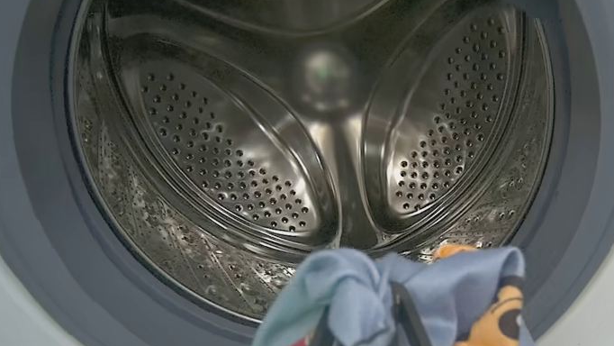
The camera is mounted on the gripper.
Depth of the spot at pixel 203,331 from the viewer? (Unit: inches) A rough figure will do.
11 inches.
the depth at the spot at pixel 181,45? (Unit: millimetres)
Roughly 485 millimetres.
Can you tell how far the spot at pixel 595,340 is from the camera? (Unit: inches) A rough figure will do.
About 10 inches from the camera.
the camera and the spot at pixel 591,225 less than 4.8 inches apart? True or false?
False
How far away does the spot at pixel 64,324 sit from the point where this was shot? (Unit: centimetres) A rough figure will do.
24 centimetres.
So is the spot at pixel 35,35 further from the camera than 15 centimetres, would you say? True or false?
True
